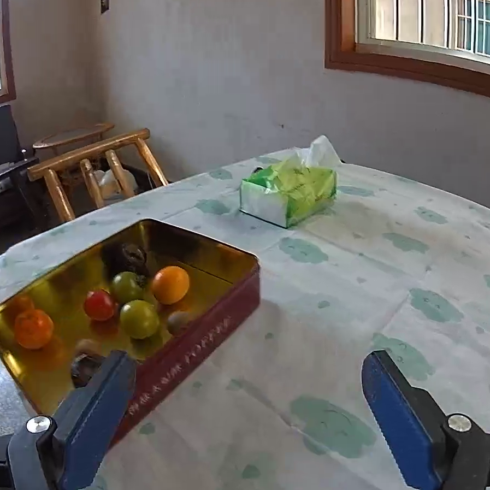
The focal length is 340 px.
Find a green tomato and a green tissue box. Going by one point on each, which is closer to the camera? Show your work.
Green tomato: at (139, 320), depth ≈ 28.3 cm
Green tissue box: at (284, 192), depth ≈ 45.3 cm
Comparison: 28.3 < 45.3
Closer to the camera: green tomato
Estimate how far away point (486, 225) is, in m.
0.48
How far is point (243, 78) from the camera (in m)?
1.27
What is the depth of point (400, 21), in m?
0.89
